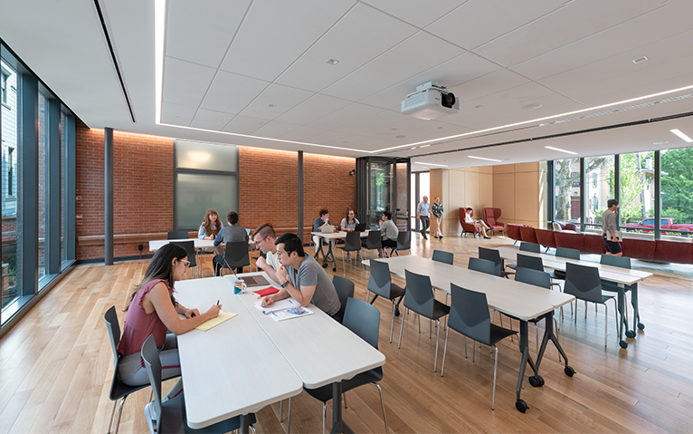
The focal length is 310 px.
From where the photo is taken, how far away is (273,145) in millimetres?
8742

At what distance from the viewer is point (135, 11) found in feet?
8.52

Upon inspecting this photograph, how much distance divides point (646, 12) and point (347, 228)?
260 inches

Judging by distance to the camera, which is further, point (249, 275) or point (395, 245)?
point (395, 245)

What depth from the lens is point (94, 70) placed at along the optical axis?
382cm

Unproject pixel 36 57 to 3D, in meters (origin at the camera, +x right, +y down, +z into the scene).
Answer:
(-3.50, -1.80, 3.50)

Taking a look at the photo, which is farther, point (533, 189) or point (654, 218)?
point (533, 189)

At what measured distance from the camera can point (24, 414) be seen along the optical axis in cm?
234

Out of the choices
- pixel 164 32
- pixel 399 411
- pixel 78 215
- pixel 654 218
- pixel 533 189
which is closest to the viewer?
pixel 399 411

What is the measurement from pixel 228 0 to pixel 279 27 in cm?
49

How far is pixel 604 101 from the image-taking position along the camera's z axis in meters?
4.62

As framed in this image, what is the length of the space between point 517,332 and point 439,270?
1311 millimetres

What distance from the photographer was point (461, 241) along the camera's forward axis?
12359 millimetres

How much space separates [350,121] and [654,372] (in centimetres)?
536

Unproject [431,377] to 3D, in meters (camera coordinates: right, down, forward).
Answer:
(0.80, 1.49, 2.90)

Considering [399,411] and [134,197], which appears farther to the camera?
[134,197]

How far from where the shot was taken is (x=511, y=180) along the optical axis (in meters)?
14.7

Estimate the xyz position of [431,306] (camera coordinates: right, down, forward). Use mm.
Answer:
(875, 927, 3213)

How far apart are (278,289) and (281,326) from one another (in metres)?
0.83

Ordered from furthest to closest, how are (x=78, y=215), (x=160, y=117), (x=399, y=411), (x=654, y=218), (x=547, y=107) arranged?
1. (x=654, y=218)
2. (x=78, y=215)
3. (x=160, y=117)
4. (x=547, y=107)
5. (x=399, y=411)

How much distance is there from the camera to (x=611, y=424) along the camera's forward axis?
2.27 meters

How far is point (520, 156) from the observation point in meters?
10.3

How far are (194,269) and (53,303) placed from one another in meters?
2.66
